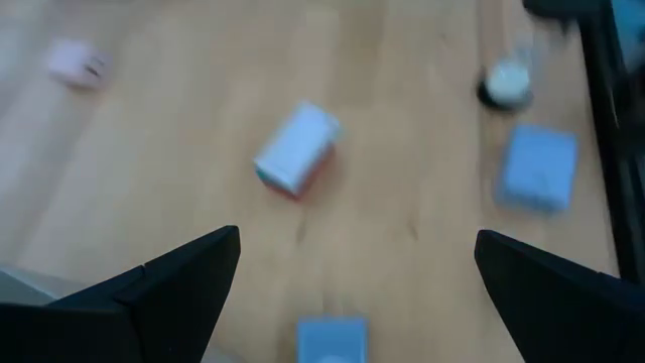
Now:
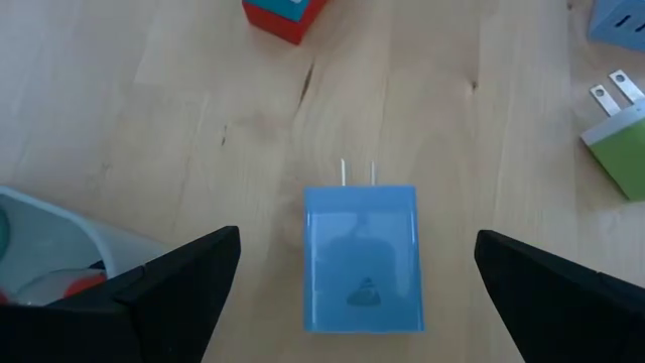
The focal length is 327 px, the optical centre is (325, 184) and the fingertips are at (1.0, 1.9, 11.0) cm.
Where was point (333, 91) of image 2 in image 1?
[318, 236]
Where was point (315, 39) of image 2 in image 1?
[308, 198]
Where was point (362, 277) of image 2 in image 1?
out of view
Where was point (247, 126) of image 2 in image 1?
[261, 262]
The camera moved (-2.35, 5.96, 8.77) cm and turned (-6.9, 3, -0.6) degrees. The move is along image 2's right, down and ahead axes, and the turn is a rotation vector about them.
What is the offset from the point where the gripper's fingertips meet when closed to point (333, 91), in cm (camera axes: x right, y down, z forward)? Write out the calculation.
Match in image 1: (318, 236)
Lens distortion: small
With the camera's turn undone = (318, 236) rotated by (6.9, -3, 0.6) degrees = (301, 196)
Parallax in y = 196 - 91 = 105 px
Pixels from centre = 196 - 184 = 12 px
Depth = (focal length × move down - pixels from centre × move ahead) / parallax = (327 × 5.96 - 12 × 8.77) / 105 = (1948.92 - 105.24) / 105 = 1843.68 / 105 = 17.6 cm
Right of the camera = (x - centre x) × depth / focal length = (333 - 325) × 17.6 / 327 = 0.4 cm
Down from the camera = (y - centre y) × depth / focal length = (91 - 184) × 17.6 / 327 = -5.0 cm
From the fingertips = (right, down, depth) - fingertips = (0.4, -5.0, 17.6) - (1.0, 1.9, 11.0) = (-0.6, -6.9, 6.6) cm
Between the fingers? no
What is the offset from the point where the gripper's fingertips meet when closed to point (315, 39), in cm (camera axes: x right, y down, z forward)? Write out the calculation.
Match in image 1: (308, 198)
Lens distortion: small
With the camera's turn undone = (308, 198) rotated by (6.9, -3, 0.6) degrees = (291, 158)
Parallax in y = 158 - 39 = 119 px
Pixels from centre = 158 - 184 = -26 px
Depth = (focal length × move down - pixels from centre × move ahead) / parallax = (327 × 5.96 - (-26) × 8.77) / 119 = (1948.92 - (-228.02)) / 119 = 2176.94 / 119 = 18.3 cm
Right of the camera = (x - centre x) × depth / focal length = (315 - 325) × 18.3 / 327 = -0.6 cm
Down from the camera = (y - centre y) × depth / focal length = (39 - 184) × 18.3 / 327 = -8.1 cm
From the fingertips = (right, down, depth) - fingertips = (-0.6, -8.1, 18.3) - (1.0, 1.9, 11.0) = (-1.6, -10.0, 7.3) cm
Between the fingers? no
